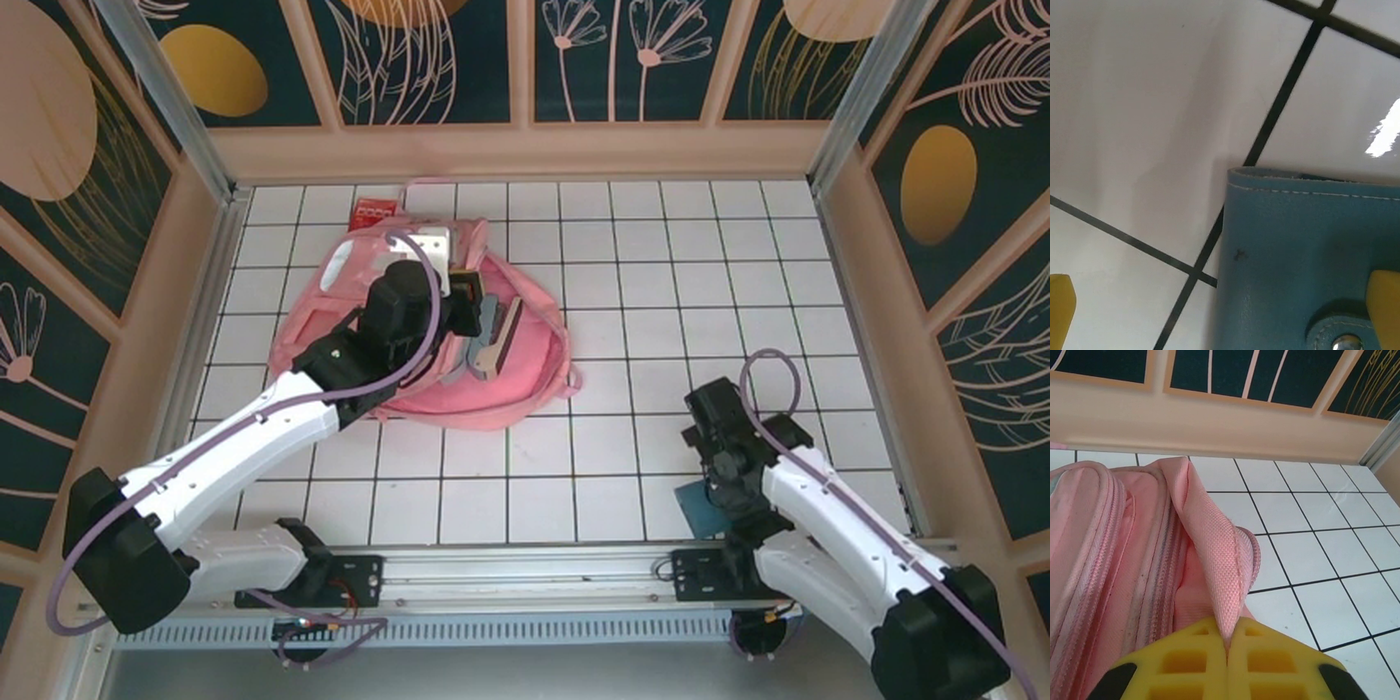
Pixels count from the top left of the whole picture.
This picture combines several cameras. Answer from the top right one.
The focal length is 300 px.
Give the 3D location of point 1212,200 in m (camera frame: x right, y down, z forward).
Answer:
(-0.005, 0.010, 0.109)

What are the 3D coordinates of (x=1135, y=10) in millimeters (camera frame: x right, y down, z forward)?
(-30, -55, 98)

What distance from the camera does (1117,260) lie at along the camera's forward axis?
0.121 metres

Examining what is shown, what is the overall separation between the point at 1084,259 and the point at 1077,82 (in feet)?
0.235

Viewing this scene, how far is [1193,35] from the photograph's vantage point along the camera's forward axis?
0.097 m

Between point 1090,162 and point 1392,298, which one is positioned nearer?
point 1392,298

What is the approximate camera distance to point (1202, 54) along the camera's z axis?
98 millimetres

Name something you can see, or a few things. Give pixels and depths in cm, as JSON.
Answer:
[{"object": "blue wallet", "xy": [1326, 243], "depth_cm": 9.3}]

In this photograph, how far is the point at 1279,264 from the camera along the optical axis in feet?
0.311

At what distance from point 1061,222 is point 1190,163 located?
0.062 m

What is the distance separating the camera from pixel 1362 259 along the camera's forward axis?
0.304 feet

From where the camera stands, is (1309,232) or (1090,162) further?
(1090,162)

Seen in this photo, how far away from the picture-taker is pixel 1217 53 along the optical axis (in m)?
0.097

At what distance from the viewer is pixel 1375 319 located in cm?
9.0

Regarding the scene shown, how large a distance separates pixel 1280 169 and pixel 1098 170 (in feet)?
0.226

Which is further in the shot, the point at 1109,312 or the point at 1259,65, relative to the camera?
the point at 1109,312

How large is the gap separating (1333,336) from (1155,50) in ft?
0.363

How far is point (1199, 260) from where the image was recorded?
0.379ft
